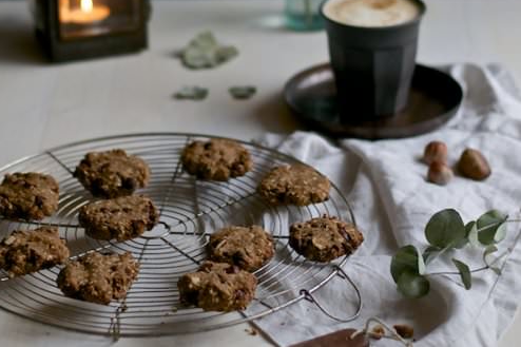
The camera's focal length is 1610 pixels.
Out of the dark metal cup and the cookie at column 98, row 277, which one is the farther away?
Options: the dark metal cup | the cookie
the dark metal cup
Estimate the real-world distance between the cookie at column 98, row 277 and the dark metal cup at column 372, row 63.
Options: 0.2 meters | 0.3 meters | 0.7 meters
0.3 meters
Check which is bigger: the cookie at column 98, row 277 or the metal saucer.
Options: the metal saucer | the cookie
the metal saucer
